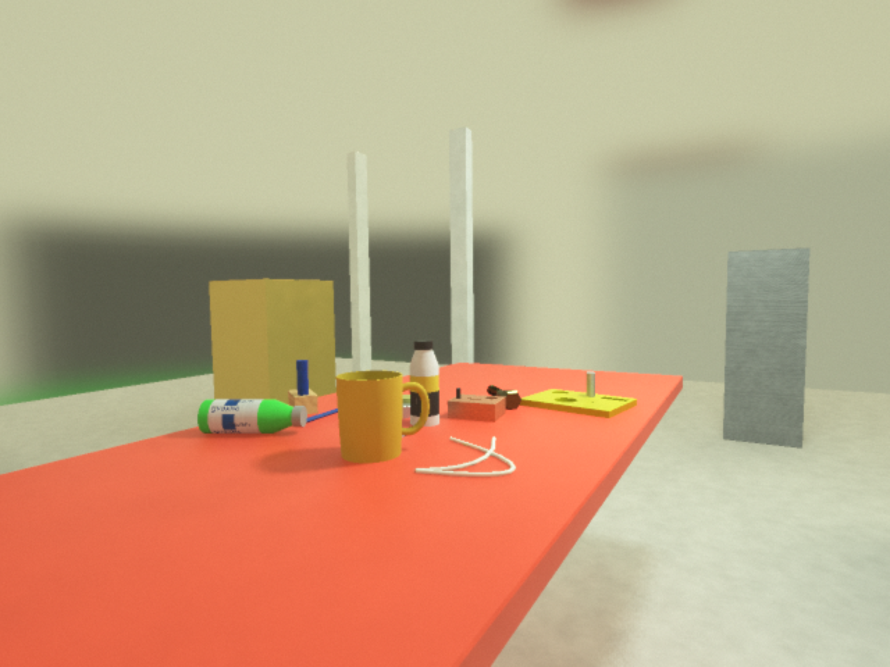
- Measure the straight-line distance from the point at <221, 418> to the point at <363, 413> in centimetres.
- 25.5 centimetres
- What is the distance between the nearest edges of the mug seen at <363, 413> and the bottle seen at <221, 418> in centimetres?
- 10.4 centimetres
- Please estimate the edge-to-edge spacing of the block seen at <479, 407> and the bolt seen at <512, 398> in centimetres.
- 2.3 centimetres
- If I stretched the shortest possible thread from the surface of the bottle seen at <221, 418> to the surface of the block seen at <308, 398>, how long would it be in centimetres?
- 8.5 centimetres
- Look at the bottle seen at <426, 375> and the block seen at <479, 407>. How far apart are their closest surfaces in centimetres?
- 2.3 centimetres
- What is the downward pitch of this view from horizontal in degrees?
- 4 degrees
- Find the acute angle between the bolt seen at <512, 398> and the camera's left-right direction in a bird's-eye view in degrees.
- 76 degrees
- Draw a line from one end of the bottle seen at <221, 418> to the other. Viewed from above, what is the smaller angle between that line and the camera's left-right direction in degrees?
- 3 degrees
